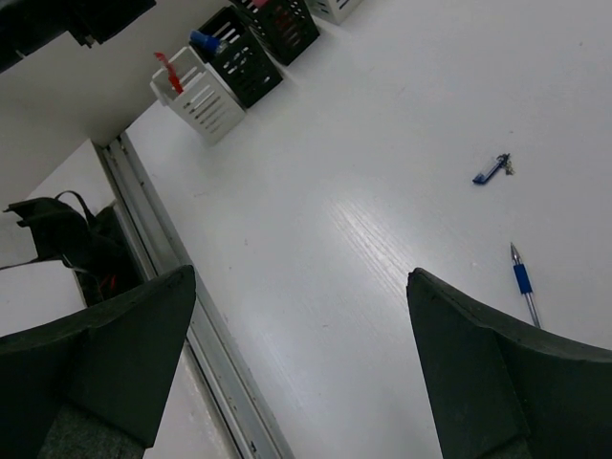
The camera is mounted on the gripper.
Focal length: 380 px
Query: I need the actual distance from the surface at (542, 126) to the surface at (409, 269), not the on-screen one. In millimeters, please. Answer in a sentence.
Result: The surface at (542, 126) and the surface at (409, 269) are 220 millimeters apart.
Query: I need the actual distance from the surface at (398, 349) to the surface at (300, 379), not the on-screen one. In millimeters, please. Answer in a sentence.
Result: The surface at (398, 349) and the surface at (300, 379) are 116 millimeters apart.
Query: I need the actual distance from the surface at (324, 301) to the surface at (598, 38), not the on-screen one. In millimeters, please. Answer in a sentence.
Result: The surface at (324, 301) and the surface at (598, 38) are 440 millimeters apart.
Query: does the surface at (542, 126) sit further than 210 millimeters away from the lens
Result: Yes
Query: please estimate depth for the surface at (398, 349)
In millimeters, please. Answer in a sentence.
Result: From where the picture was taken, the surface at (398, 349) is about 394 millimeters away.
